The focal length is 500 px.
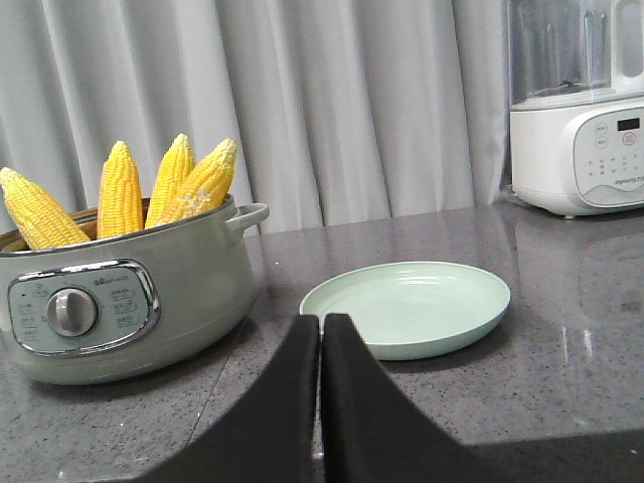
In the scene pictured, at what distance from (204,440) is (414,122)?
89.1 centimetres

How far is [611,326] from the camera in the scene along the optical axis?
431 millimetres

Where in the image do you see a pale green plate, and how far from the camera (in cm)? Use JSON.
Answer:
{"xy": [408, 305], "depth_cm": 51.1}

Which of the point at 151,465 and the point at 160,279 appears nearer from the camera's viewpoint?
the point at 151,465

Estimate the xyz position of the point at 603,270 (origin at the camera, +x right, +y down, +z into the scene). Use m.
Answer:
(0.306, 0.048, 0.554)

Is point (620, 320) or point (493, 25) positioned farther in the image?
point (493, 25)

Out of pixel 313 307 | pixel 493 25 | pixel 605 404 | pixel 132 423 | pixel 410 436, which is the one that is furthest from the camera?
pixel 493 25

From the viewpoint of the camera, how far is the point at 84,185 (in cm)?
95.1

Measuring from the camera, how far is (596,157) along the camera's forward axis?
69.6 centimetres

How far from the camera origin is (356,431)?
7.1 cm

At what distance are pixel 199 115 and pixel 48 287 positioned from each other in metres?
0.56

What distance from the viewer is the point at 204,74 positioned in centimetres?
88.8

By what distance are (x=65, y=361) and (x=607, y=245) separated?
0.61 meters

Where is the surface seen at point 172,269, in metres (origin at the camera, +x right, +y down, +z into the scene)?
(-0.131, 0.037, 0.436)

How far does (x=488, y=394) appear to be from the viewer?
362mm

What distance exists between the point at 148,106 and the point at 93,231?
38.8cm

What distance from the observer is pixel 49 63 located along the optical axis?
92.2 centimetres

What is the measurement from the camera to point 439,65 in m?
0.87
